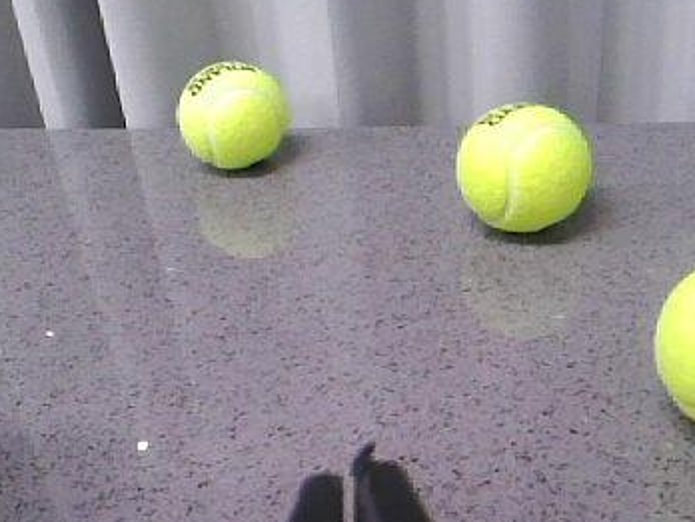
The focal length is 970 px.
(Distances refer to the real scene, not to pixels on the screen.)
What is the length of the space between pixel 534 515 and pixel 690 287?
9.7 centimetres

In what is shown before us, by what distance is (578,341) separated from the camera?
41.4cm

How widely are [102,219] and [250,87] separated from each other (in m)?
0.118

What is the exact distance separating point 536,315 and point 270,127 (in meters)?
0.234

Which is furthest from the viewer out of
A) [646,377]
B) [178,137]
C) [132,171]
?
[178,137]

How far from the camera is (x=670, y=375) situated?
13.54 inches

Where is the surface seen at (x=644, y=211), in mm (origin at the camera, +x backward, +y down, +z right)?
(-511, -26, 155)

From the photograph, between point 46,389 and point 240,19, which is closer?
point 46,389

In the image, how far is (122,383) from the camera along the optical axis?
0.424 metres

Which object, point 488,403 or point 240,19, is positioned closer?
point 488,403

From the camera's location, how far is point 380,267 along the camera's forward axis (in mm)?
490

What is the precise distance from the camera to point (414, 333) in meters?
0.433

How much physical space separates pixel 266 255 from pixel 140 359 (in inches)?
4.00

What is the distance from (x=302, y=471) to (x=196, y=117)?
288mm

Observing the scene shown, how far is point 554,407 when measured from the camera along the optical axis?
14.84 inches

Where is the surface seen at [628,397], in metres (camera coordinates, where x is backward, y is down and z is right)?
(-0.377, 0.052, 0.108)

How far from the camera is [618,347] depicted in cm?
40.7

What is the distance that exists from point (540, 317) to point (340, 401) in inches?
4.01

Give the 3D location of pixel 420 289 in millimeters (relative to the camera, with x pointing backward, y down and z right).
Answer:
(-466, 13, 35)

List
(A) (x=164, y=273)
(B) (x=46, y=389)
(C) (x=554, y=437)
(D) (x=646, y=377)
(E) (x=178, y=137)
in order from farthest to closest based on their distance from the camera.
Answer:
(E) (x=178, y=137) > (A) (x=164, y=273) > (B) (x=46, y=389) > (D) (x=646, y=377) > (C) (x=554, y=437)

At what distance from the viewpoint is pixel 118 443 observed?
38.7cm

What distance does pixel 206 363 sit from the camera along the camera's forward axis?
430mm

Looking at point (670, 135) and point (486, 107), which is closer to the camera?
point (670, 135)
